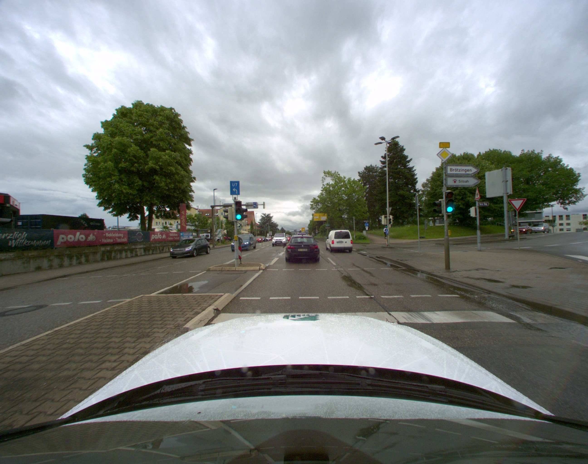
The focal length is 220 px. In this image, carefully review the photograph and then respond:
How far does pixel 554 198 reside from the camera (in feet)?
146

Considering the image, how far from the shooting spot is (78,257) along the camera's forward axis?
1277 cm

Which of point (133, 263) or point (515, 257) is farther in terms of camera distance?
point (133, 263)

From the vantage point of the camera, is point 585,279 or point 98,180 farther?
point 98,180

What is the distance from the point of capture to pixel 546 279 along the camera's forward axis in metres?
6.27

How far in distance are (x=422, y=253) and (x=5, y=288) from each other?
18.6 m

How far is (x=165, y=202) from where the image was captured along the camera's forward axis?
87.3 feet

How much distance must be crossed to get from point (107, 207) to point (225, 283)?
89.2 ft

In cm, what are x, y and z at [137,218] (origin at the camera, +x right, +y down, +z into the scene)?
(-2127, -162, 2914)

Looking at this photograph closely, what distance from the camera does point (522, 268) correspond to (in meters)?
7.87

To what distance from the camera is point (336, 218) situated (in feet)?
156

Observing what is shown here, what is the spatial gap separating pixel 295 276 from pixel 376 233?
41618 millimetres

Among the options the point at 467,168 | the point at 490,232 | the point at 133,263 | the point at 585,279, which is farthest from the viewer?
the point at 490,232

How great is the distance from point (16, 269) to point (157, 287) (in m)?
9.28

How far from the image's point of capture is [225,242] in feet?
129

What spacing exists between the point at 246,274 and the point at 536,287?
331 inches

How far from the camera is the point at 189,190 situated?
99.8 ft

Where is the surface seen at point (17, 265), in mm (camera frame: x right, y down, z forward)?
(-12686, 1564, 9937)

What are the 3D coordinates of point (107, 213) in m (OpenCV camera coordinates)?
(-22.76, -2.01, 26.29)

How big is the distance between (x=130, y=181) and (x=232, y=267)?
21460mm

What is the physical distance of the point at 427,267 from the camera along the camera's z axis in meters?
9.14

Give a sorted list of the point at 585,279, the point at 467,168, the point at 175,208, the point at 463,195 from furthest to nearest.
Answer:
1. the point at 463,195
2. the point at 175,208
3. the point at 467,168
4. the point at 585,279
